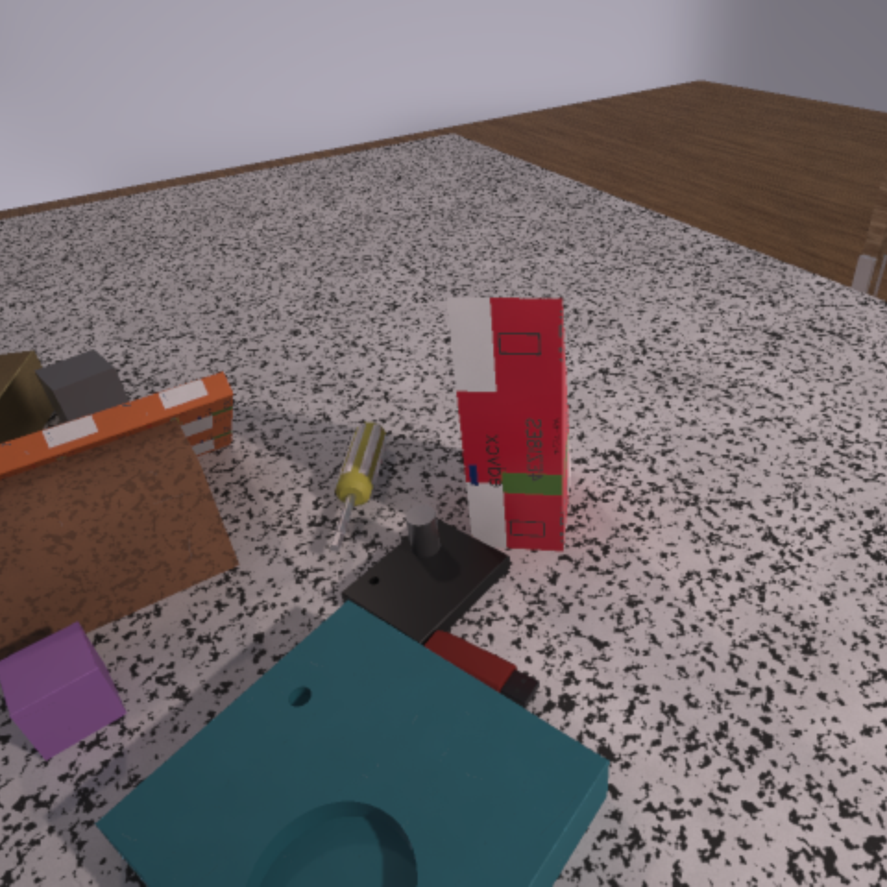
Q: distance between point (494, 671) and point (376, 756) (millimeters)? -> 63 millimeters
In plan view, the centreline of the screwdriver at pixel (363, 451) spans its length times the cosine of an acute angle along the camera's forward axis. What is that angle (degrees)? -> 10°
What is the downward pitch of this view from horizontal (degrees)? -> 36°
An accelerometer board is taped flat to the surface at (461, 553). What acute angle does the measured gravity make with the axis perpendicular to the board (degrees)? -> 0°
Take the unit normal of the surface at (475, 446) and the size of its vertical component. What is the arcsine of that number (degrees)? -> 0°
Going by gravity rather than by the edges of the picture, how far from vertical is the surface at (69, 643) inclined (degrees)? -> 90°
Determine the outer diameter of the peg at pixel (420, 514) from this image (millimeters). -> 15 millimeters
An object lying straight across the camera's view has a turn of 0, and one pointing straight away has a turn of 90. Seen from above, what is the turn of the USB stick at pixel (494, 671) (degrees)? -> 35°
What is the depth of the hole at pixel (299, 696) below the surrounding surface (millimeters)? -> 5 millimeters
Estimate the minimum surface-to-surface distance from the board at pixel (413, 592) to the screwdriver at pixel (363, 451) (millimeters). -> 21 millimeters
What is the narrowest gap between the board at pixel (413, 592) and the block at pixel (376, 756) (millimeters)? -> 8 millimeters
